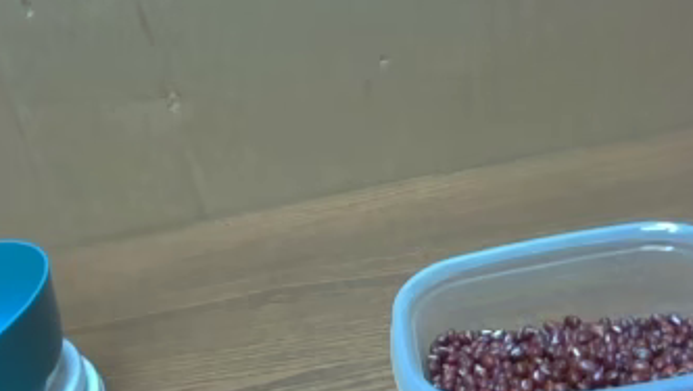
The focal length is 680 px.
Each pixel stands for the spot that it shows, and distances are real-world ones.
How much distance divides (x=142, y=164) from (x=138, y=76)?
0.271 ft

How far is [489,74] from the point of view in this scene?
593 millimetres

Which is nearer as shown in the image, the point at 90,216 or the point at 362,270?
the point at 362,270

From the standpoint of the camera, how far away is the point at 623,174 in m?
0.550

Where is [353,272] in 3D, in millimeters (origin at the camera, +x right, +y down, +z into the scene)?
(5, 57, 498)

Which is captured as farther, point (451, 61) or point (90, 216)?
point (90, 216)

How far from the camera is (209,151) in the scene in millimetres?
621

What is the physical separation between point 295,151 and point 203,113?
0.089 m

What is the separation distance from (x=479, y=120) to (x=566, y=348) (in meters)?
0.317

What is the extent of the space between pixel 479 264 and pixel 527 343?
1.74 inches

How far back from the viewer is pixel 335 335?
435mm

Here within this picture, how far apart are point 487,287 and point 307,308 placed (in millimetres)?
163

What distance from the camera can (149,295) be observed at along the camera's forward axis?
53.3 centimetres

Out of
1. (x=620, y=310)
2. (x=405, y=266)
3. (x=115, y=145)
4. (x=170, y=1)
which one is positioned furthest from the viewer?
(x=115, y=145)

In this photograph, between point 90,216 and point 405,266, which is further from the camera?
point 90,216

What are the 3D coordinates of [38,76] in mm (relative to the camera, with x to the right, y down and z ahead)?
(-276, -107, 594)

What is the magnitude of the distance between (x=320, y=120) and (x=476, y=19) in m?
0.157

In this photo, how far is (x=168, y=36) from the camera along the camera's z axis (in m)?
0.581

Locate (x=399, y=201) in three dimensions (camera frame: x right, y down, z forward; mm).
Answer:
(45, 6, 592)

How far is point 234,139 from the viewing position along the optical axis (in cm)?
61.7

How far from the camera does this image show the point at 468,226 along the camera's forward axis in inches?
20.64

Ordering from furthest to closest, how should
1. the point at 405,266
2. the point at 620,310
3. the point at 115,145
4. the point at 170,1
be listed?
the point at 115,145 → the point at 170,1 → the point at 405,266 → the point at 620,310

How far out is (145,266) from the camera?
583mm
